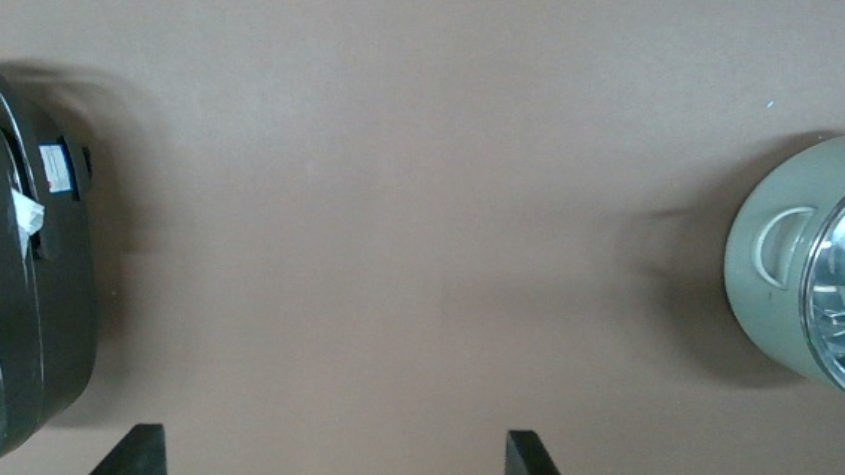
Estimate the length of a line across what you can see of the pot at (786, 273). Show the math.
Physical size ≈ 19.6 cm
Opposite edges: (783, 163), (783, 365)
Size in pixels = 365 − 163 = 202 px
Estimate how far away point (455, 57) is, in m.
0.59
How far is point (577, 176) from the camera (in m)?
0.60
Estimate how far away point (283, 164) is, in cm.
61.9
